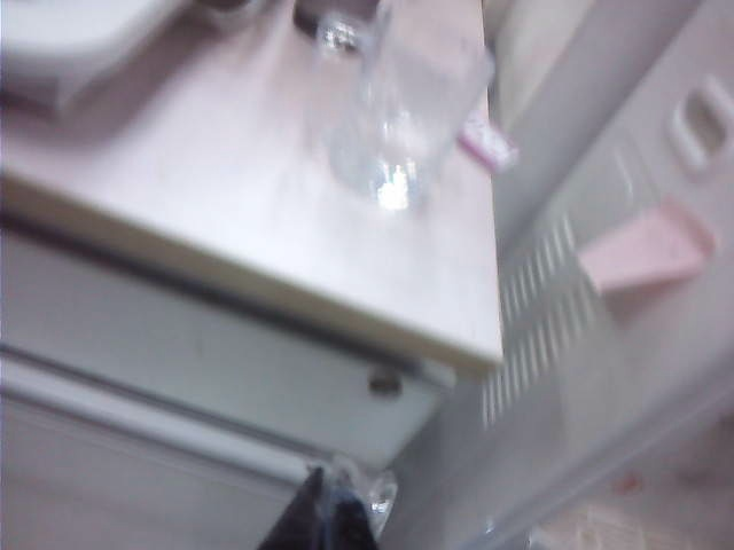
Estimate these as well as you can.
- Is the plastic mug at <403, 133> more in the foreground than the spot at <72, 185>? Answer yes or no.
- No
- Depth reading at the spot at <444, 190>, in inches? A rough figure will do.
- About 16 inches
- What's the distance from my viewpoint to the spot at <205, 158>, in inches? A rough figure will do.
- About 13 inches
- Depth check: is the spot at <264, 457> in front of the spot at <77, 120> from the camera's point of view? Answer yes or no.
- No
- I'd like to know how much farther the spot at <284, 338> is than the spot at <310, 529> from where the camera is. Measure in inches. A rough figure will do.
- About 10 inches
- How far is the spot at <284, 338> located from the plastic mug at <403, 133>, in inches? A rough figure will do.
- About 6 inches
